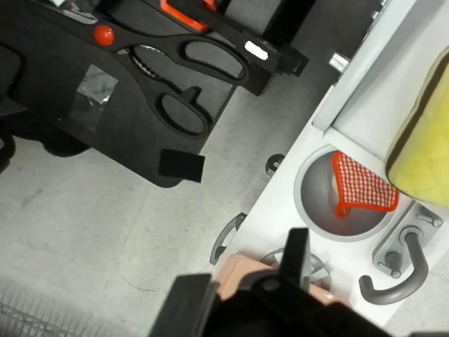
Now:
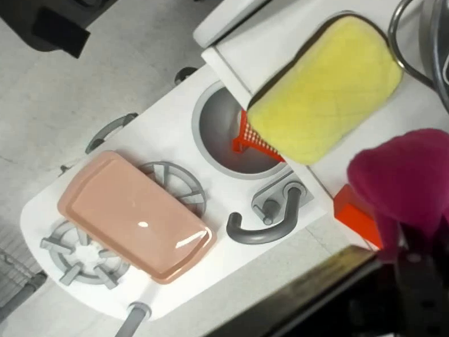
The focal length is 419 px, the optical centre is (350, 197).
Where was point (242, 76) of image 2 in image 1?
[364, 143]
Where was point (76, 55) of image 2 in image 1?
[198, 180]
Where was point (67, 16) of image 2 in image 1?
[183, 149]
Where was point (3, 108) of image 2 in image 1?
[133, 246]
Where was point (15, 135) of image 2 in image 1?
[147, 266]
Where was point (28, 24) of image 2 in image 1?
[154, 168]
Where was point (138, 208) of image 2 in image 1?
hidden
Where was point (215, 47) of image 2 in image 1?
[333, 126]
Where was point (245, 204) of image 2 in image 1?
[367, 265]
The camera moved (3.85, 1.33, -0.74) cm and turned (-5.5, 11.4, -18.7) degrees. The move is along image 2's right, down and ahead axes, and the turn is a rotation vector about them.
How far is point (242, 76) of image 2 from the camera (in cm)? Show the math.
Match in image 1: (364, 143)
Lens distortion: small
Without the rotation = (364, 143) rotated by (5.5, -11.4, 18.7) degrees = (305, 95)
Disparity in x = 305 - 242 = 63 px
Pixels from centre = 305 - 350 = -45 px
Depth = (focal length * move right - pixels from centre * move ahead) / disparity = (419 * 3.85 - (-45) * (-0.74)) / 63 = (1613.15 - 33.3) / 63 = 1579.85 / 63 = 25.1 cm
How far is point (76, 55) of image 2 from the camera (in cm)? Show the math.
Match in image 1: (198, 180)
Lens distortion: small
Without the rotation = (198, 180) rotated by (5.5, -11.4, 18.7) degrees = (116, 68)
Disparity in x = 116 - 76 = 40 px
Pixels from centre = 116 - 350 = -234 px
Depth = (focal length * move right - pixels from centre * move ahead) / disparity = (419 * 3.85 - (-234) * (-0.74)) / 40 = (1613.15 - 173.16) / 40 = 1439.99 / 40 = 36.0 cm
